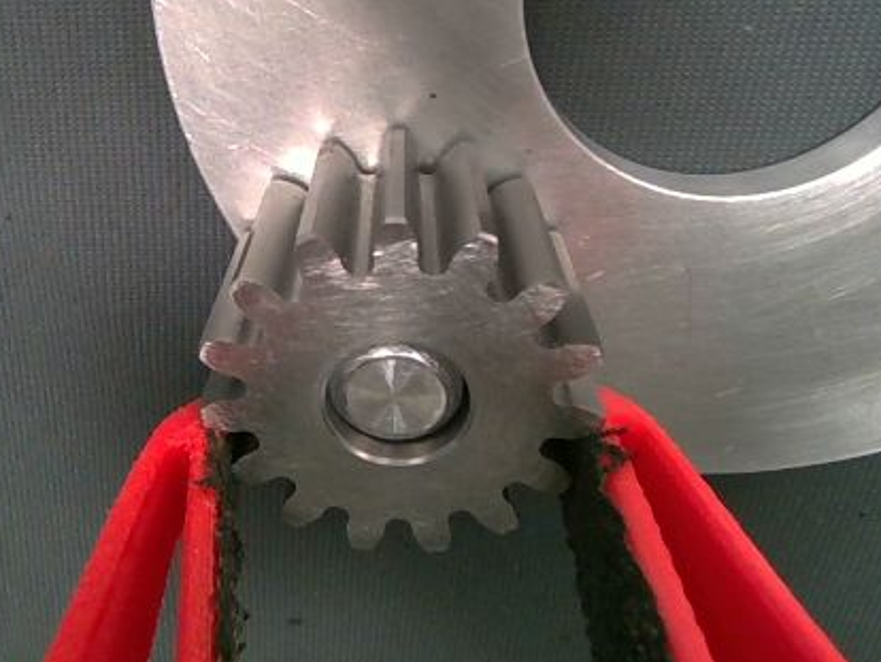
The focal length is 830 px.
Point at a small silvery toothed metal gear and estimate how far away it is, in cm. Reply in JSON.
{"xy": [399, 337], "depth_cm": 7.9}
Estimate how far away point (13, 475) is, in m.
0.140
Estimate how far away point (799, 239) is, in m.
0.102
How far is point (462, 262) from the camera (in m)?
0.076
